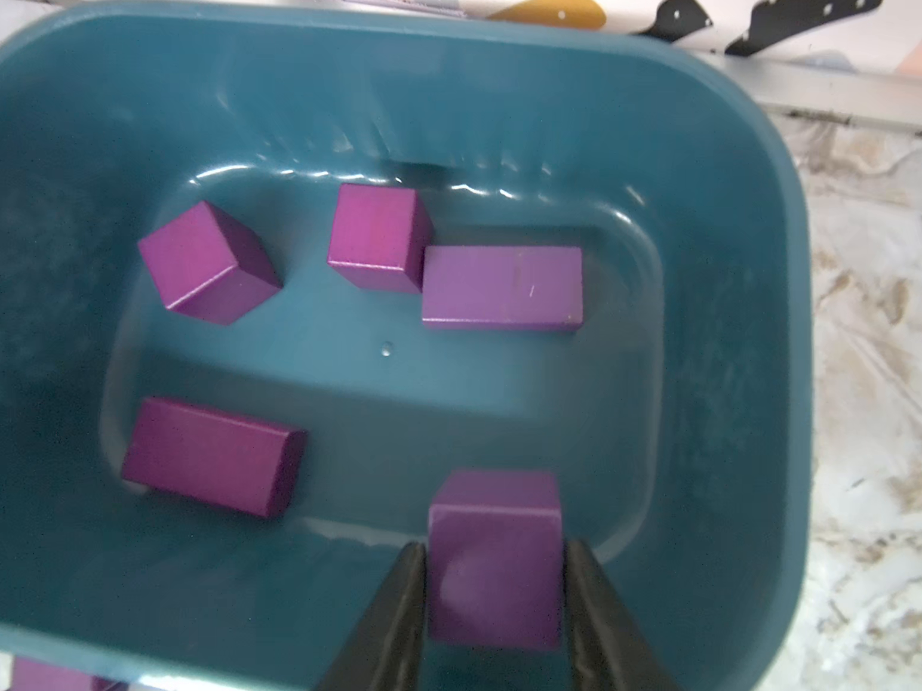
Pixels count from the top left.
Would a hand coming straight in from the left edge of the frame pass the purple brick near (223, 459)'s horizontal position before reaching the purple cube near (494, 513)'s? Answer: yes
Of the purple cube near (494, 513) or the purple brick near (223, 459), which would a right-moving sweep hit last? Answer: the purple cube
